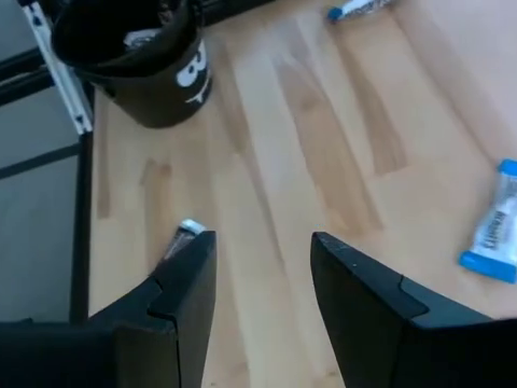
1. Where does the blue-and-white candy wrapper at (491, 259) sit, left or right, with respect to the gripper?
It's right for the blue-and-white candy wrapper at (491, 259).
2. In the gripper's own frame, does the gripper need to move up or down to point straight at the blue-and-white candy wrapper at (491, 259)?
Shift down.
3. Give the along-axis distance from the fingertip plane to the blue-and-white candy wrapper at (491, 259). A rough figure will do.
Roughly 5 in ahead of the tips.
